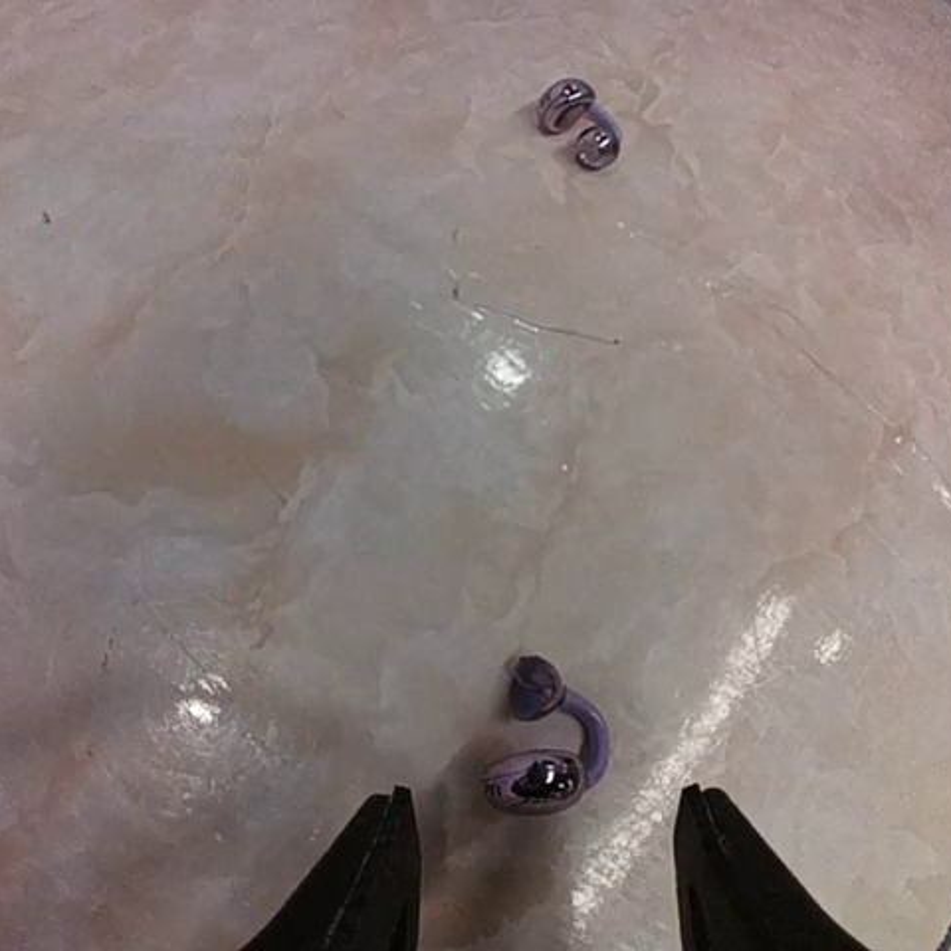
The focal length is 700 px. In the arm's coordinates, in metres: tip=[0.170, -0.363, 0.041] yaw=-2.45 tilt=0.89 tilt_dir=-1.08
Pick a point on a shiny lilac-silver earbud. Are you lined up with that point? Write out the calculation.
Shiny lilac-silver earbud: at (567, 100)
Going straight down, the gripper lands at: (513, 814)
Gap right in the picture ≈ 0.014 m
Gap up in the picture ≈ 0.181 m
Picture right, in the arm's axes = (cos(yaw), sin(yaw)) = (cos(-2.45), sin(-2.45)) = (-0.770, -0.638)
Picture up, in the arm's axes = (-sin(yaw), cos(yaw)) = (0.638, -0.770)
Move = gap right × picture right + gap up × picture up = 0.014 × (-0.770, -0.638) + 0.181 × (0.638, -0.770) = (0.105, -0.148) m
Target = tip + move = (0.170, -0.363) + (0.105, -0.148) = (0.275, -0.511) m
Length of the move = √(0.105² + (-0.148)²) = 0.181 m
Lined up (within 0.02 m)? 0.181 ≥ 0.02, so no
